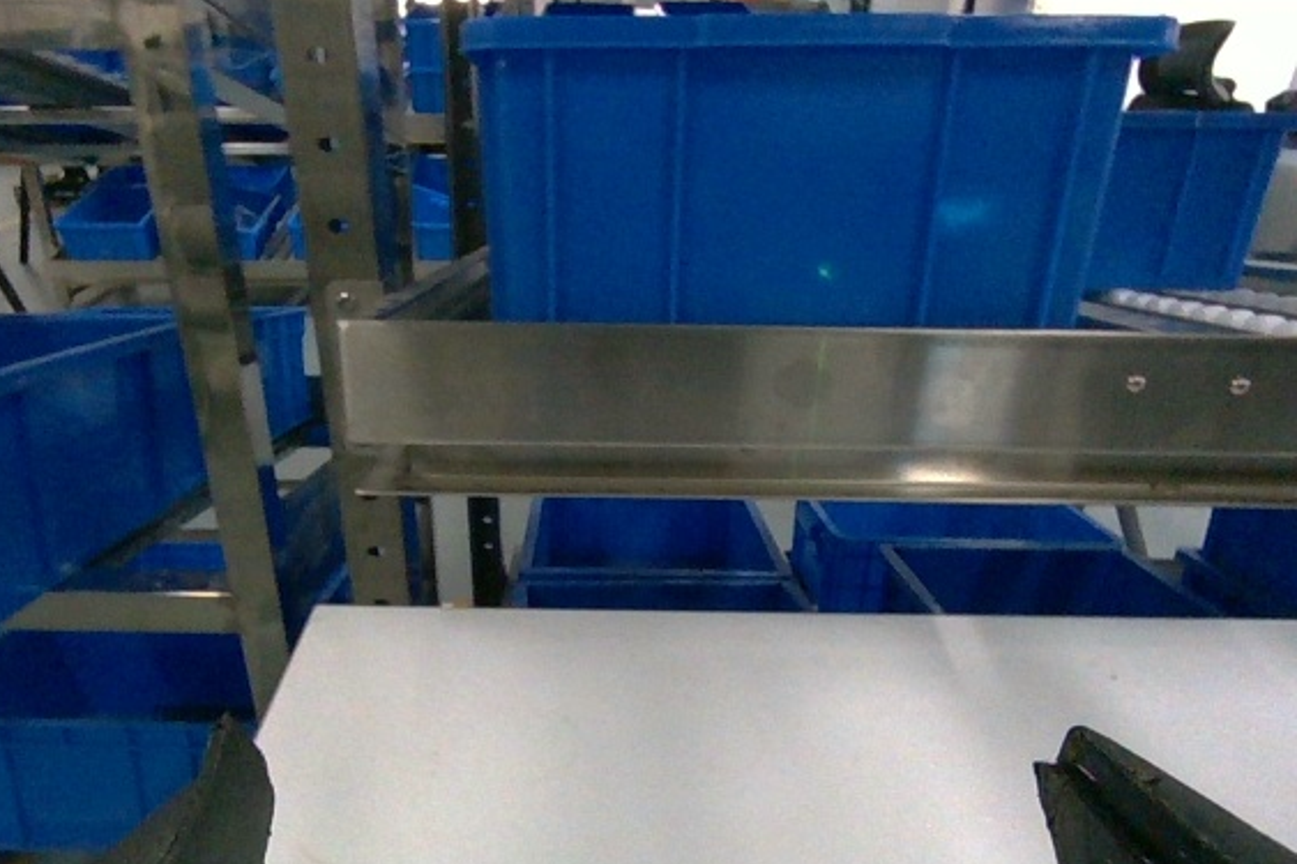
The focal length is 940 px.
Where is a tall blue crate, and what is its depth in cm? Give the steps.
Pixel: (1192, 171)
Edge pixels: (1190, 286), (1193, 113)
Apparent span = sqrt((1193 - 1190)^2 + (286 - 113)^2) = 173 px
Physical span ≈ 17.2 cm
Distance = focal length * physical span / apparent span = 940 * 17.2 / 173 = 93.5 cm
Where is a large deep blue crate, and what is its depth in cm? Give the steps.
Pixel: (869, 167)
Edge pixels: (485, 165), (1107, 172)
Apparent span = sqrt((1107 - 485)^2 + (172 - 165)^2) = 622 px
Physical span ≈ 33.0 cm
Distance = focal length * physical span / apparent span = 940 * 33.0 / 622 = 49.9 cm
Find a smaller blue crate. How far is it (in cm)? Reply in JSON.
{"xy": [44, 743], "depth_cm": 98.5}
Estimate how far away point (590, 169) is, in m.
0.493
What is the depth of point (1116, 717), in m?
0.522
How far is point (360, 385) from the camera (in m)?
0.529
